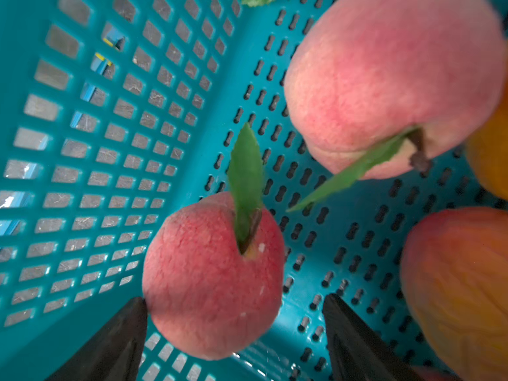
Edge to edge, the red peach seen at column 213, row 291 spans 0.062 metres.
